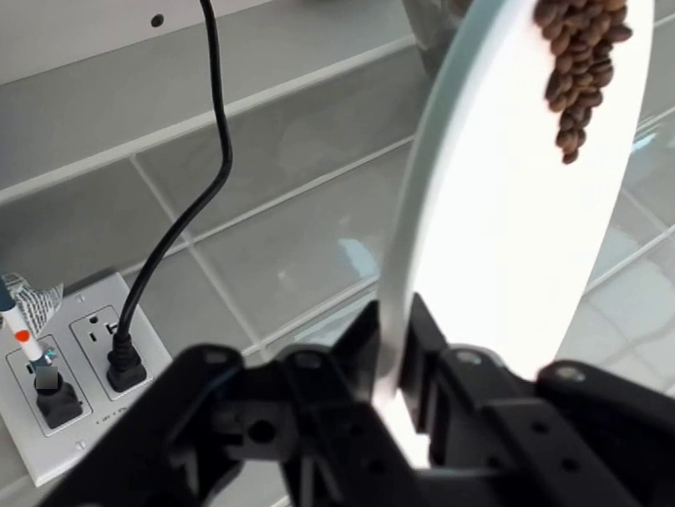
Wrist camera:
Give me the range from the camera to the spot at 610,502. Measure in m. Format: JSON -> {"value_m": 0.081}
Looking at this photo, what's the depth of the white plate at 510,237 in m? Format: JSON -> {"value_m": 0.230}
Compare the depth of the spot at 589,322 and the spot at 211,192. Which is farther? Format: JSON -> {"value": "spot at 589,322"}
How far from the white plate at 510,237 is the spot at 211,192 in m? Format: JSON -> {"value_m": 0.232}
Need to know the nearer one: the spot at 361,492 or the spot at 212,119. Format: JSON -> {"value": "spot at 361,492"}
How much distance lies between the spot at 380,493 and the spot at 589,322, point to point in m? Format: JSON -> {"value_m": 0.528}
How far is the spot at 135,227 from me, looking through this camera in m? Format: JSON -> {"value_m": 0.488}
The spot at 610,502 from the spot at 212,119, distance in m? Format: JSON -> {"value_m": 0.522}
